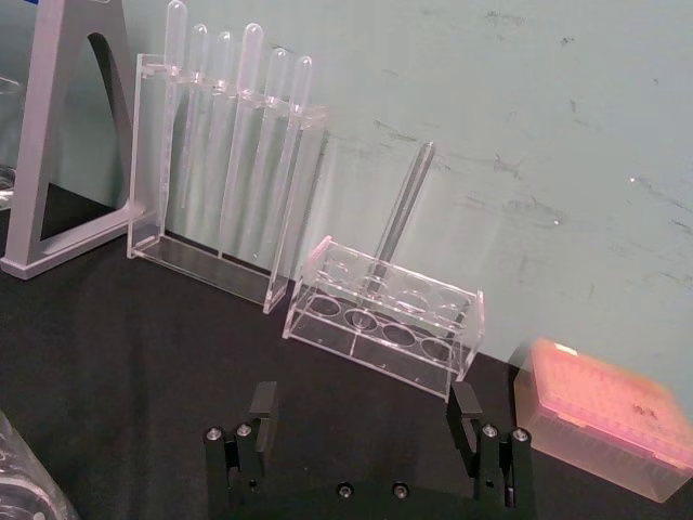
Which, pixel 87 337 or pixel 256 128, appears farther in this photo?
pixel 256 128

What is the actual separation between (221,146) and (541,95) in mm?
288

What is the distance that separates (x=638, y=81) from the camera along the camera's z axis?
0.31 meters

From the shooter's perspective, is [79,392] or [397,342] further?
[397,342]

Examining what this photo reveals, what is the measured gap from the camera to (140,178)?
1.278ft

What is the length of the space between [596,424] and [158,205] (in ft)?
1.41

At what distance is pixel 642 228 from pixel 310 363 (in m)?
0.30

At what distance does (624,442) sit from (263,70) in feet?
1.30

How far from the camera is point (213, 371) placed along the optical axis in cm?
32.1

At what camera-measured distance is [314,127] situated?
33.9 centimetres

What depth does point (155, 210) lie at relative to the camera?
1.412 ft

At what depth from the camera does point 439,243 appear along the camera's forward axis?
0.40 m

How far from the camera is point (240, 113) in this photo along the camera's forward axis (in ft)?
1.29

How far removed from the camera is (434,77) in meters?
0.35

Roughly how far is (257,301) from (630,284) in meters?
0.34

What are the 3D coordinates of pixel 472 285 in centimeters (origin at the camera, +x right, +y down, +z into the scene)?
(12.4, 2.4, 41.1)

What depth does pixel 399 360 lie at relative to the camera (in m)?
0.38

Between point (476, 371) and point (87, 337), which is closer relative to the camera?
point (87, 337)

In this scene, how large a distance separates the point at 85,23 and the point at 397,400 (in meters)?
0.38

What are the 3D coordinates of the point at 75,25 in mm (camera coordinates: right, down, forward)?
(-200, -175, 315)

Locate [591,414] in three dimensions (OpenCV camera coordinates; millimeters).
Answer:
(185, 115, 316)
